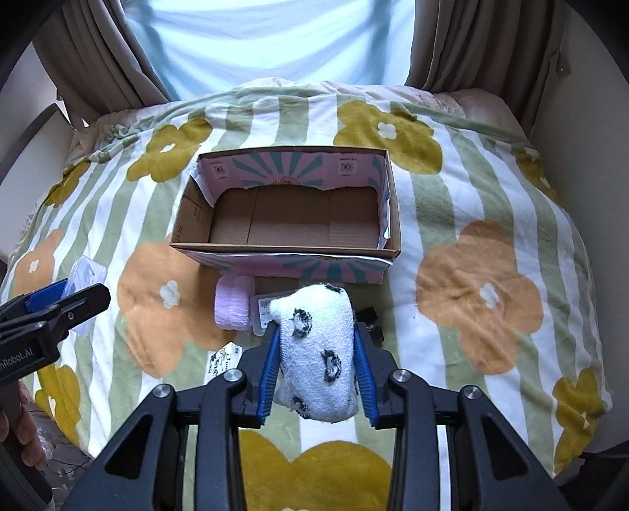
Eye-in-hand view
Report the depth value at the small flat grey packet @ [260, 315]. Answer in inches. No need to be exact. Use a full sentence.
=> From where the picture was taken, the small flat grey packet @ [260, 315] is about 13 in away.
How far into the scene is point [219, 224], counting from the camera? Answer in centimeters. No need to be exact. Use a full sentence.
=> The estimated depth of point [219, 224] from the camera is 41 cm.
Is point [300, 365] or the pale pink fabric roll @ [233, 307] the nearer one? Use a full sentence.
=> Looking at point [300, 365] and the pale pink fabric roll @ [233, 307], the camera sits closer to point [300, 365].
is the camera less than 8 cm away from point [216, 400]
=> Yep.
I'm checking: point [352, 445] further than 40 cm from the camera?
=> Nope.
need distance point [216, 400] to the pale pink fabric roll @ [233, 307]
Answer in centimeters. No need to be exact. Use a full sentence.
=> A string stretched from point [216, 400] to the pale pink fabric roll @ [233, 307] would measure 27 cm.
